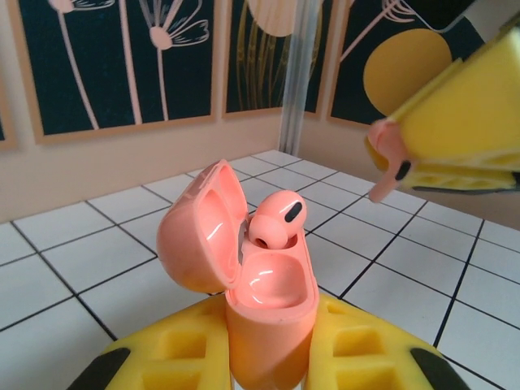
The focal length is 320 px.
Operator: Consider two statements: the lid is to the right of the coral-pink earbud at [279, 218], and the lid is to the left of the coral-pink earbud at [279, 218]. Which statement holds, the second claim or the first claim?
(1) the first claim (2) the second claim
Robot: (2) the second claim
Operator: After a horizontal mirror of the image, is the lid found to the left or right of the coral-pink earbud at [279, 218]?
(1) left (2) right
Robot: (2) right
